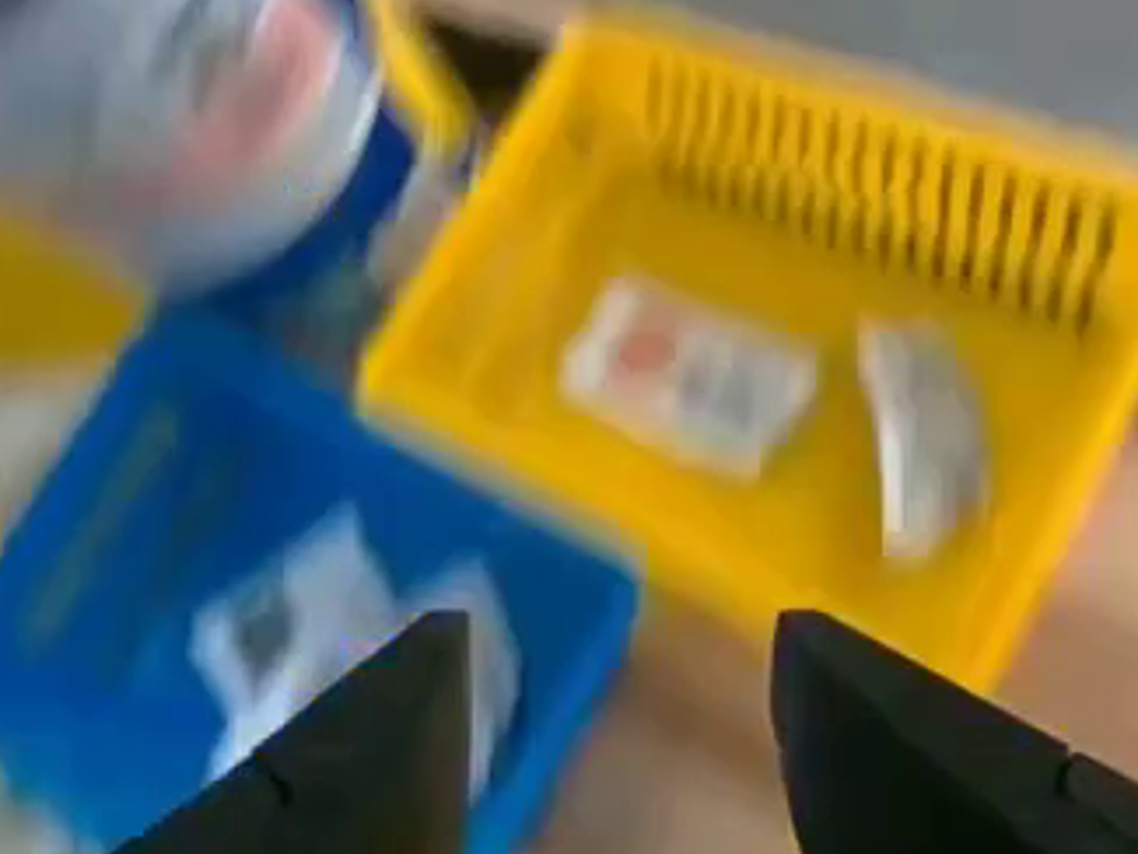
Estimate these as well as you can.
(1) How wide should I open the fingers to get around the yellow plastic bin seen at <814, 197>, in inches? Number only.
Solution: 6.0
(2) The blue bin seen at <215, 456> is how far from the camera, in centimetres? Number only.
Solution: 32.2
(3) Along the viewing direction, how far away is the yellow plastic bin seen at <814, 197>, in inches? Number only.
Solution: 11.2
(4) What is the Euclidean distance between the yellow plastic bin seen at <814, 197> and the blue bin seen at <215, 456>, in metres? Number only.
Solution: 0.178
